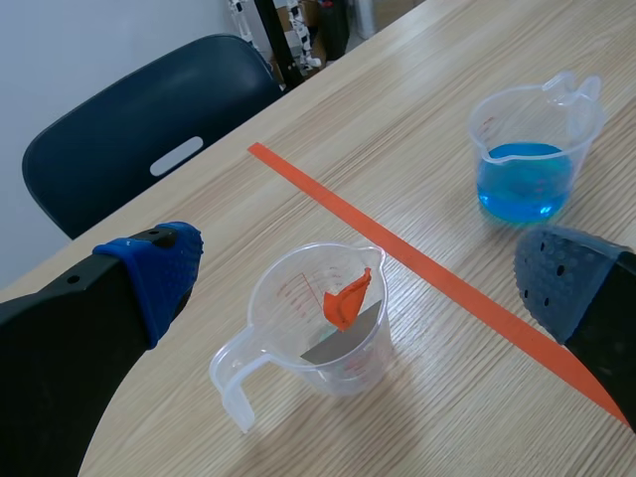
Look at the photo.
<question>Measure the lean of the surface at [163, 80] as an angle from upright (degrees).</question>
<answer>34°</answer>
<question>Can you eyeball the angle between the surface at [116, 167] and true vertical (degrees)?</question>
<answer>11°</answer>
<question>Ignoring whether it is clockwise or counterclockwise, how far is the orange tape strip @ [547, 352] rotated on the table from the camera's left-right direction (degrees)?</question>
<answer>52°</answer>
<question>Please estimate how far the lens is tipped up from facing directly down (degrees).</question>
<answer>43°</answer>
